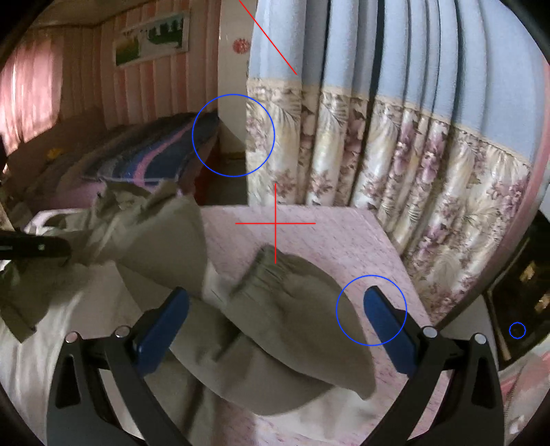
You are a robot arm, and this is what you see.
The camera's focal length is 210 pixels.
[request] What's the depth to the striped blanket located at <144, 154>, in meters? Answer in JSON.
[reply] {"estimate_m": 1.23}
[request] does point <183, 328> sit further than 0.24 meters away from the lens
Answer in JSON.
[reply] {"estimate": false}
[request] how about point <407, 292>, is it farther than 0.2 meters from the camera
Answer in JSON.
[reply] {"estimate": true}
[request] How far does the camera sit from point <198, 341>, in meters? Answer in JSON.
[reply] {"estimate_m": 0.14}
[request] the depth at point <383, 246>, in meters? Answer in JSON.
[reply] {"estimate_m": 0.34}
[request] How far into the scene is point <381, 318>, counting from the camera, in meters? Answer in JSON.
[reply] {"estimate_m": 0.08}
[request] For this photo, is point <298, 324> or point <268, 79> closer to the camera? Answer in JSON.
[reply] {"estimate": "point <298, 324>"}
